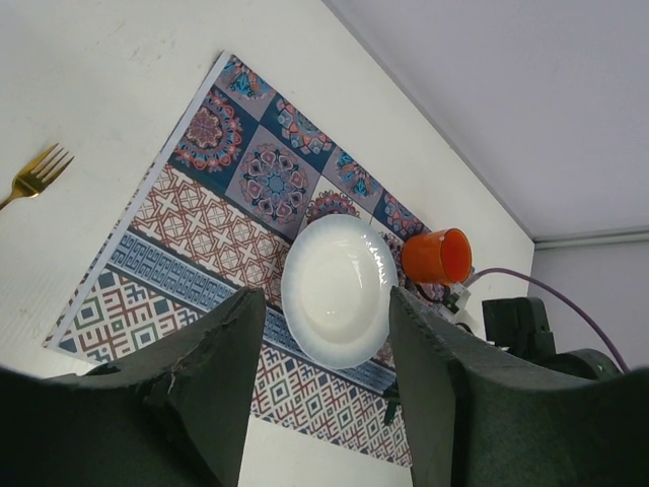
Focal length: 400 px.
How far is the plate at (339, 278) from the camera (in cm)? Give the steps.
Actual span ≈ 20.6 cm
Opposite edges: (324, 366), (351, 216)
Span in pixels = √((351 - 324)² + (366 - 216)²) = 152 px
Depth = focal length × actual span / span in pixels = 400 × 20.6 / 152 = 54.2 cm
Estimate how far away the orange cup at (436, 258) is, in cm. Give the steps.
Actual span ≈ 11.6 cm
Opposite edges: (402, 266), (471, 252)
Span in pixels = √((471 - 402)² + (266 - 252)²) = 70 px
Depth = focal length × actual span / span in pixels = 400 × 11.6 / 70 = 66.3 cm
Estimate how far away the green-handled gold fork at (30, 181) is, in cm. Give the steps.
Actual span ≈ 6.8 cm
Opposite edges: (11, 201), (63, 149)
Span in pixels = √((63 - 11)² + (201 - 149)²) = 74 px
Depth = focal length × actual span / span in pixels = 400 × 6.8 / 74 = 36.8 cm
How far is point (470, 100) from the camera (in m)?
0.735
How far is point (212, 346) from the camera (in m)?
0.089
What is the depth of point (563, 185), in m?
0.845
